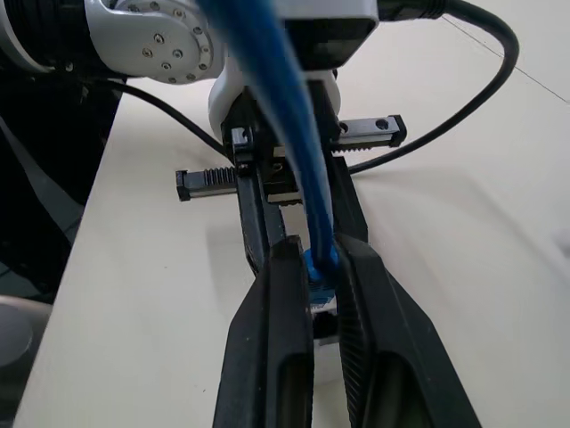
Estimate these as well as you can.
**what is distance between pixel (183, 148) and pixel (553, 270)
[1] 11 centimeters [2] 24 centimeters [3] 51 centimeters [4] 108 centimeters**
[2]

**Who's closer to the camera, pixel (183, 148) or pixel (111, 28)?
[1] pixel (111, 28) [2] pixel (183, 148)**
[1]

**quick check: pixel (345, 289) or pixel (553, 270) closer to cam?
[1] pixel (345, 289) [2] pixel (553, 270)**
[1]

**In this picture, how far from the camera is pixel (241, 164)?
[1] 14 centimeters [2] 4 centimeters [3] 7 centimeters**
[1]

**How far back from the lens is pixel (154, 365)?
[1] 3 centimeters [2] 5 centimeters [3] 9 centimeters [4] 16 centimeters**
[4]

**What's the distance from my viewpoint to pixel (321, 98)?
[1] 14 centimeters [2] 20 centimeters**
[1]

